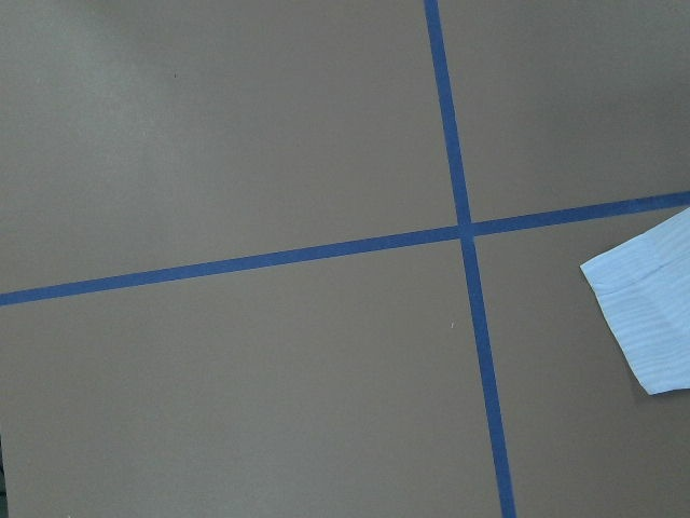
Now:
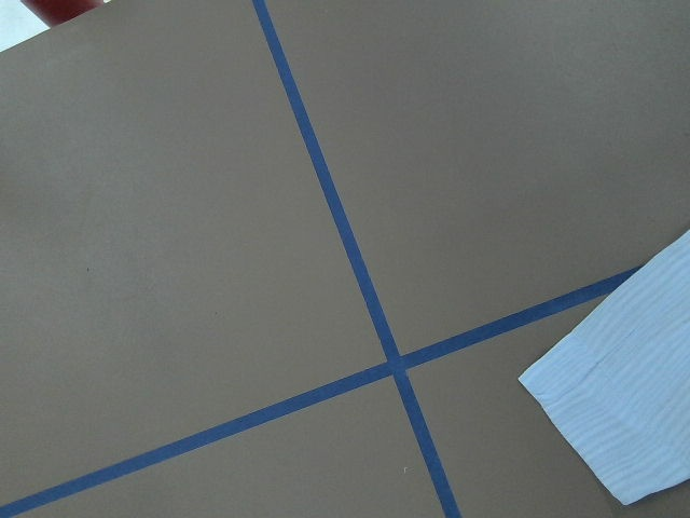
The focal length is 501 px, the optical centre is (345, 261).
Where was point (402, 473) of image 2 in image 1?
[449, 327]
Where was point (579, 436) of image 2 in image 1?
[623, 328]
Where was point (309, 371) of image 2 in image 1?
[381, 219]
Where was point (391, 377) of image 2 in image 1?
[459, 240]
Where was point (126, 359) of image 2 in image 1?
[204, 173]
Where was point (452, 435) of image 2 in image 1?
[504, 303]
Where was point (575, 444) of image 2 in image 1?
[617, 334]
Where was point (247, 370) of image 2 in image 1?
[320, 206]
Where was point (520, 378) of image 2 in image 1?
[582, 265]
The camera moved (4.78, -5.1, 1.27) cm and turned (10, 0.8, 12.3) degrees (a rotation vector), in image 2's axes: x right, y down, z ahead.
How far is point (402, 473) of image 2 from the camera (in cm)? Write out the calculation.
Same point in image 1: (449, 327)
Lens distortion: small
With the camera's turn undone = (449, 327) rotated by (-10, -0.8, -12.3) degrees = (467, 394)
Disparity in y = 394 − 473 = -79 px
Pixels from centre = 394 − 261 = 133 px
Depth = (focal length × move down − pixels from centre × move ahead) / disparity = (501 × (-5.1) − 133 × 1.27) / (-79) = (-2555.1 − 168.91) / (-79) = -2724.01 / (-79) = 34.5 cm
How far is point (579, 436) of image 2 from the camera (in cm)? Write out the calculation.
Same point in image 1: (623, 328)
Lens distortion: small
With the camera's turn undone = (623, 328) rotated by (-10, -0.8, -12.3) degrees = (639, 356)
Disparity in y = 356 − 436 = -80 px
Pixels from centre = 356 − 261 = 95 px
Depth = (focal length × move down − pixels from centre × move ahead) / disparity = (501 × (-5.1) − 95 × 1.27) / (-80) = (-2555.1 − 120.65) / (-80) = -2675.75 / (-80) = 33.4 cm
